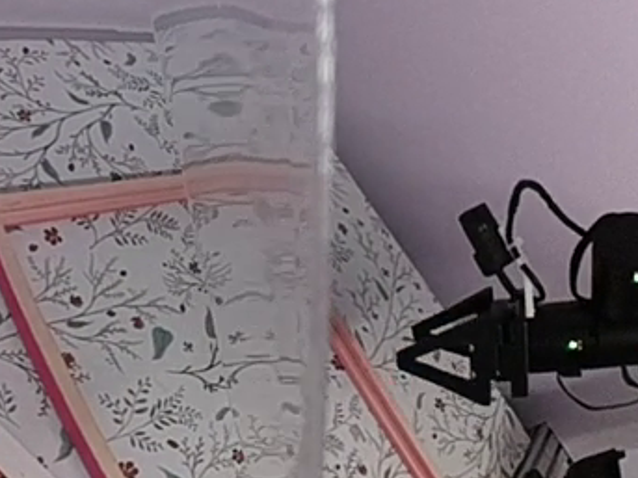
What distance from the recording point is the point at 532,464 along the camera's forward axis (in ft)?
2.62

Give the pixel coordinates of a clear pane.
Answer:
(309, 132)

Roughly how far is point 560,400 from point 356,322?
38.6 centimetres

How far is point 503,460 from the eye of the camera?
2.468 ft

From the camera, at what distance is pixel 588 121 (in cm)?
76.9

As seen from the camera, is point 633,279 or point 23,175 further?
point 23,175

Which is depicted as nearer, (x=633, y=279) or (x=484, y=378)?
(x=633, y=279)

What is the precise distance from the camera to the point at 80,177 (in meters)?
0.55

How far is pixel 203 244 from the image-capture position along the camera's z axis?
609mm

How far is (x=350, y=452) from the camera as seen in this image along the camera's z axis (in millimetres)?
586

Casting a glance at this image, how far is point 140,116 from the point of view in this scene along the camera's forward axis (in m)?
0.65

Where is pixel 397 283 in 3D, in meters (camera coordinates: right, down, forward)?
(0.101, 0.058, 0.813)

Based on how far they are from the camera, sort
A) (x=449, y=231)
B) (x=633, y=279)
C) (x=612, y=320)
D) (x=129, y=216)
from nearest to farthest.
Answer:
(x=633, y=279), (x=612, y=320), (x=129, y=216), (x=449, y=231)

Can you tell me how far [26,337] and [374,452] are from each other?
353mm

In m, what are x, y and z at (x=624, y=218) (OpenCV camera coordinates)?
(0.222, -0.012, 0.425)

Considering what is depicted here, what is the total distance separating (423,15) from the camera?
84.9 centimetres

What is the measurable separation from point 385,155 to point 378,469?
1.587ft

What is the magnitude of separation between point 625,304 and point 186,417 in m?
0.34
